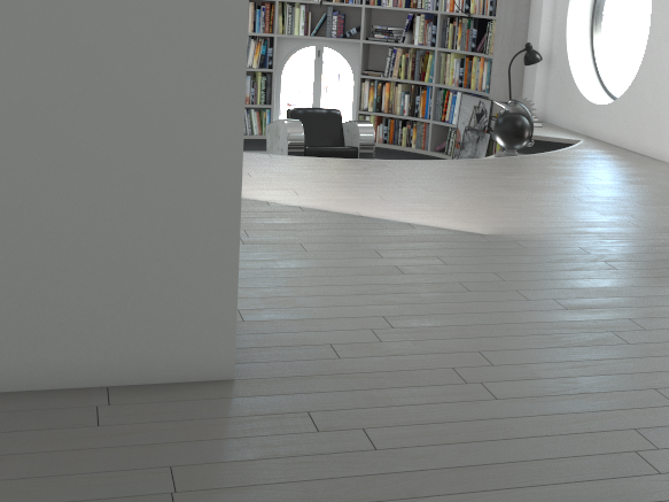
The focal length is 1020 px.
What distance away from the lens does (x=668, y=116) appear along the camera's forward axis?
768 centimetres

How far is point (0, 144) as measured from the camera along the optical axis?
9.09 feet

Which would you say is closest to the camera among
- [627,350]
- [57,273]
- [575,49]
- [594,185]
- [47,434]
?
[47,434]

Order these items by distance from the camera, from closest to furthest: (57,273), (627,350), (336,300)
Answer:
(57,273)
(627,350)
(336,300)

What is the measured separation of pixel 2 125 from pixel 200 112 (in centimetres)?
52

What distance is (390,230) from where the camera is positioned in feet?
16.6

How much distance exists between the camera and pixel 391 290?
407 cm

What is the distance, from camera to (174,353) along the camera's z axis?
304 centimetres

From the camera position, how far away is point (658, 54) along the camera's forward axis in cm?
780

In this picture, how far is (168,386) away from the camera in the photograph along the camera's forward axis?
304 centimetres

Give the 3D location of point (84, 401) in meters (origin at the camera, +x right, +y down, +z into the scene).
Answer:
(-0.69, 0.41, 2.91)

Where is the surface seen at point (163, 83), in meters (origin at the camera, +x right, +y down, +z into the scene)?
(-0.47, -0.46, 2.83)

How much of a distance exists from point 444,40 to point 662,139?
11.2 ft

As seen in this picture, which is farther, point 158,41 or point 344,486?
point 158,41

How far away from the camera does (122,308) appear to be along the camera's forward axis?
297 centimetres

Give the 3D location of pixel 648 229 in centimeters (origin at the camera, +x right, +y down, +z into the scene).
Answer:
(170, -12, 539)

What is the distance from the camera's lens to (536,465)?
2.63 meters

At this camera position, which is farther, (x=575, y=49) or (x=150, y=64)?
(x=575, y=49)

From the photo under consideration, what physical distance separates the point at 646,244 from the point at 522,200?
41.3 inches

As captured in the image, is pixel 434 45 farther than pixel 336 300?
Yes

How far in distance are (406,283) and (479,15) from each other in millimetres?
6444

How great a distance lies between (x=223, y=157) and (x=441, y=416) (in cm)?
96

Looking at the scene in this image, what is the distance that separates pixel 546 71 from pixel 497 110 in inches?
24.6
